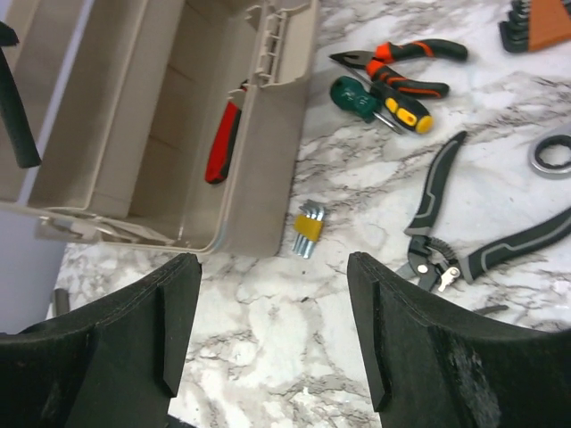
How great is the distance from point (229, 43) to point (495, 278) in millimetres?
505

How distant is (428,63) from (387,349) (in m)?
0.343

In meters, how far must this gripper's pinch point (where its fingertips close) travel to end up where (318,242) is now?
0.228

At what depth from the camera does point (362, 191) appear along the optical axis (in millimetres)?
360

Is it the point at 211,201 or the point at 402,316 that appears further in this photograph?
the point at 211,201

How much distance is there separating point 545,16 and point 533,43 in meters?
0.022

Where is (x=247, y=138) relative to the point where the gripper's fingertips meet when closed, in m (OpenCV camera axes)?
(-0.031, -0.092, 0.177)

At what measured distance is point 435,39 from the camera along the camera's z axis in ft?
1.109

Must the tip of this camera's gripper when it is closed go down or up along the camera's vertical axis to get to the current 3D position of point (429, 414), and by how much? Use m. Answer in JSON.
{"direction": "down", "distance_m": 0.021}

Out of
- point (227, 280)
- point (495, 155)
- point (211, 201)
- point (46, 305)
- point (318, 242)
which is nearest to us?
point (495, 155)

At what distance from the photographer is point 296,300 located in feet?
1.214

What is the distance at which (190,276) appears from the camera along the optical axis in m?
0.133

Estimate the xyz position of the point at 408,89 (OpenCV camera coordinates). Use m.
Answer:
(0.117, -0.123, 0.340)

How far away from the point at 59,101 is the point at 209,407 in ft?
1.360

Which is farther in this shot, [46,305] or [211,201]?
[46,305]

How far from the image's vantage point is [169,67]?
0.484 metres

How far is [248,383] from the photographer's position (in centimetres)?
37.7

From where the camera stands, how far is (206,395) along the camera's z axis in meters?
0.406

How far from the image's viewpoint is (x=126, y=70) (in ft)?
1.225

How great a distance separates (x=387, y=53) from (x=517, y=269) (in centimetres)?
24.6

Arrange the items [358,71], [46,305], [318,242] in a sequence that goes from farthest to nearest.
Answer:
[46,305] > [358,71] > [318,242]

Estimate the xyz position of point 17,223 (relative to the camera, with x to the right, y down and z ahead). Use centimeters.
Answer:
(-54.8, 1.5, 70.1)

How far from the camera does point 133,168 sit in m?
0.380

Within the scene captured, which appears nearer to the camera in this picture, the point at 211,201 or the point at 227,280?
the point at 227,280

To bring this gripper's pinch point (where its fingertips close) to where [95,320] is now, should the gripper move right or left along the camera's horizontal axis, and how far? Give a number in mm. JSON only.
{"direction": "left", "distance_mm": 38}

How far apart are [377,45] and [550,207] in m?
0.252

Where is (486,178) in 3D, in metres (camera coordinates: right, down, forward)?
(0.168, -0.032, 0.294)
